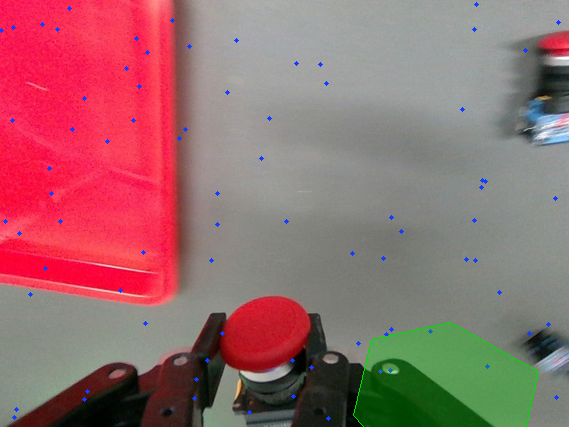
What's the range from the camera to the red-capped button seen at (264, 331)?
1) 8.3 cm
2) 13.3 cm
2
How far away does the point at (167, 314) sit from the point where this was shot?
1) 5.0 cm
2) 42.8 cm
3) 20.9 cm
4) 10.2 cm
2
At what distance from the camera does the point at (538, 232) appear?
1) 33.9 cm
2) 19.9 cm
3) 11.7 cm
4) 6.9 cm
1
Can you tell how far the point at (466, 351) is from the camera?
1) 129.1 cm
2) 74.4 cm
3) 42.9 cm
3
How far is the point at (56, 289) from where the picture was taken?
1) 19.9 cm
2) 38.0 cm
2
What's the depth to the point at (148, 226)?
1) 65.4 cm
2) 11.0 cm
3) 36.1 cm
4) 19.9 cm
3
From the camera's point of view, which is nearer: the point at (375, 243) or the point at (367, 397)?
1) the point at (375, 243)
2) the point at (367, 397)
2
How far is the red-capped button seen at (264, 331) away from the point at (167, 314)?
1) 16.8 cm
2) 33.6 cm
2
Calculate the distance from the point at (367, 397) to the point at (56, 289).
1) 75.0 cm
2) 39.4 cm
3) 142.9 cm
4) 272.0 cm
2
